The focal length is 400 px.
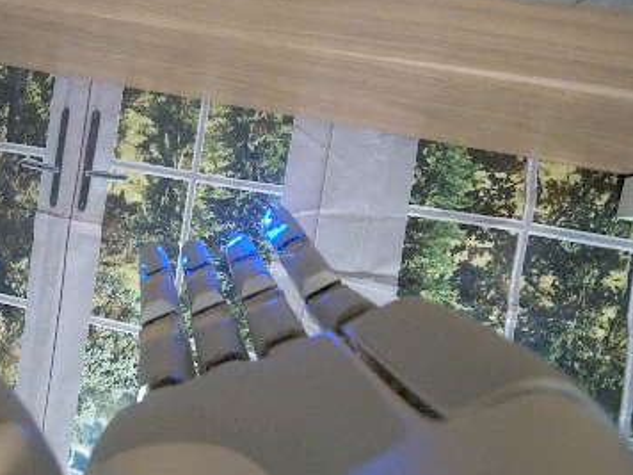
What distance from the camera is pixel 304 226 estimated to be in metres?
0.506

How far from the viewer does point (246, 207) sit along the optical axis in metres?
0.501

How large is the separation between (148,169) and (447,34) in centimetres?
35.4

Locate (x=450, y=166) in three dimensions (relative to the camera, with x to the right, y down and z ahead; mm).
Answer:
(147, -75, 531)

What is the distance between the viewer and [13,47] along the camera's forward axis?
16.22 inches

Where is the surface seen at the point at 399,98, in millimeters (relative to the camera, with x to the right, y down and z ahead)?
(72, -121, 424)

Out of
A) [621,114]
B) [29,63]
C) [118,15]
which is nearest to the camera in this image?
[118,15]

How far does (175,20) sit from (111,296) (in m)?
0.322

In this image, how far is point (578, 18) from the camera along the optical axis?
0.934ft

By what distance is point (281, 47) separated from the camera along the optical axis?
34.8cm

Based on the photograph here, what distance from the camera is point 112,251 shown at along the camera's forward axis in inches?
18.93

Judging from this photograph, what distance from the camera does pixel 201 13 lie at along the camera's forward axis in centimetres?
31.0

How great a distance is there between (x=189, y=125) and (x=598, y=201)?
0.477 metres

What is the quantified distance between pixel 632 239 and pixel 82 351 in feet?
2.178

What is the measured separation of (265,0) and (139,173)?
0.944ft

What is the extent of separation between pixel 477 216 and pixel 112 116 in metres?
0.464

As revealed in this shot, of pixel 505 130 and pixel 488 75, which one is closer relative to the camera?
pixel 488 75

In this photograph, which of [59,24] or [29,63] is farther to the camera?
[29,63]

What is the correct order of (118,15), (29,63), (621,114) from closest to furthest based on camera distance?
(118,15) → (621,114) → (29,63)

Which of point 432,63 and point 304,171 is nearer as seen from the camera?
point 432,63

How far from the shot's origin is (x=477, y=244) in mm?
525

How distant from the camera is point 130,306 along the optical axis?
48.0cm

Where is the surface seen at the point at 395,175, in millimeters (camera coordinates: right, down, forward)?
(86, -67, 522)
